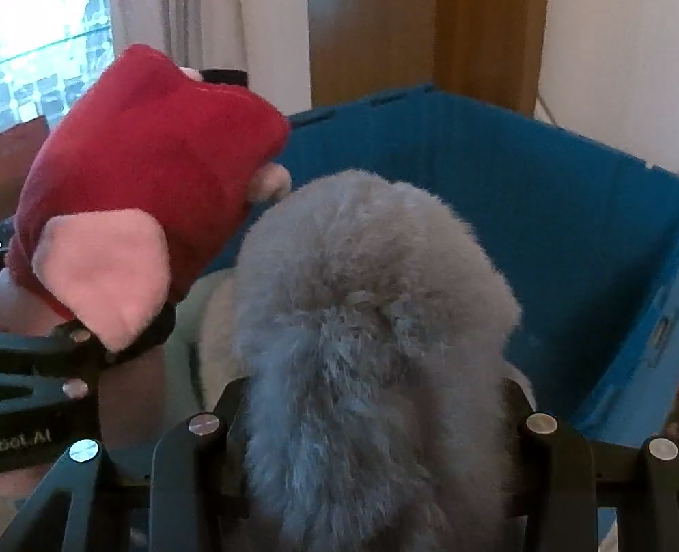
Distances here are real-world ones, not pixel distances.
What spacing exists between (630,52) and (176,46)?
1085 millimetres

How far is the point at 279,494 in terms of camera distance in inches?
2.86

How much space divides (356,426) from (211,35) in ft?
4.385

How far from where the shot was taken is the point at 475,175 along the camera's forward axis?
0.544 m

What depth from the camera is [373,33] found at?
1.897 ft

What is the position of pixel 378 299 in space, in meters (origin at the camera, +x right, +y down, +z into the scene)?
(0.008, 0.005, 0.090)

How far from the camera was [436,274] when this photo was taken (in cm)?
9.3

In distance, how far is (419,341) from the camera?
8.5 cm

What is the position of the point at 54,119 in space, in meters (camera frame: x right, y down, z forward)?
(-0.990, -0.494, 1.124)

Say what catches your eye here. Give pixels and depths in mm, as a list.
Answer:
- open crate [553,210]: 470 mm
- grey furry plush [376,313]: 89 mm

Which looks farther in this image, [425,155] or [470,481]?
[425,155]

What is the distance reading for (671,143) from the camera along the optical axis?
1.389 feet

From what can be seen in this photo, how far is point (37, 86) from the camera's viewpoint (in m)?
1.024

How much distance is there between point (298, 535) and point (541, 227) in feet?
1.684

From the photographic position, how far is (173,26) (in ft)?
3.077

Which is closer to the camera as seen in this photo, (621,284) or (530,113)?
(621,284)

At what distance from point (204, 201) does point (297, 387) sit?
0.288 feet
